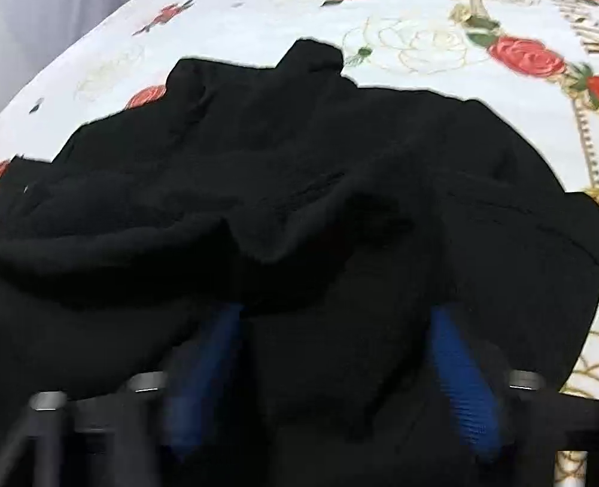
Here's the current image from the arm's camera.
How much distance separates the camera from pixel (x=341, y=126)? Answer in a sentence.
Seen from the camera, pixel (x=341, y=126) lies at a depth of 24.8 cm.
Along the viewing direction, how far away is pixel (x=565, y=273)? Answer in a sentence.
Measured from the camera, pixel (x=565, y=273) is 13.2 cm away.
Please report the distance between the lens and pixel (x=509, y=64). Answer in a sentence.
In camera coordinates, pixel (x=509, y=64) has a depth of 31.4 cm.
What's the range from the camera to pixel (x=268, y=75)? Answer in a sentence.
In this image, the depth of pixel (x=268, y=75) is roughly 31.0 cm.
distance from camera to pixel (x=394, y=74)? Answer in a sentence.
The distance between the lens and pixel (x=394, y=74) is 34.9 cm.
